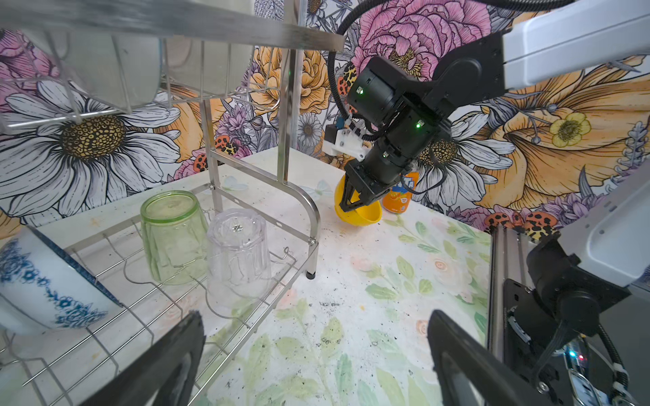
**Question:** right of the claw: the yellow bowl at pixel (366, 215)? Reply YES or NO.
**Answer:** YES

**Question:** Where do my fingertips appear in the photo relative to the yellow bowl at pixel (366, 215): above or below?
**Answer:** below

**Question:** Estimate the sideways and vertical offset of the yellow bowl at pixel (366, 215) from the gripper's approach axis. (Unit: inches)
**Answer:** 4.4 in to the right; 6.5 in down

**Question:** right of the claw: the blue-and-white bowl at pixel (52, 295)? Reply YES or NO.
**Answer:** NO

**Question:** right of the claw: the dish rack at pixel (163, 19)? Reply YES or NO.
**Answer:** NO

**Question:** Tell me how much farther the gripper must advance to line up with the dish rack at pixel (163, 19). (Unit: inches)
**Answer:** 1.7 in

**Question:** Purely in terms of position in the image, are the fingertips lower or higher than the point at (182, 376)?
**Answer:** higher

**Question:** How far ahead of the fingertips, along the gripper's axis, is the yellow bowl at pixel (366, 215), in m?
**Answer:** 0.356 m

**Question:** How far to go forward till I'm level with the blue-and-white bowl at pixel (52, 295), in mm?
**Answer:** 82 mm

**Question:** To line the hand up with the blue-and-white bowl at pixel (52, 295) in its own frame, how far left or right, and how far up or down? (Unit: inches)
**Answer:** 8.9 in to the left; 2.9 in down

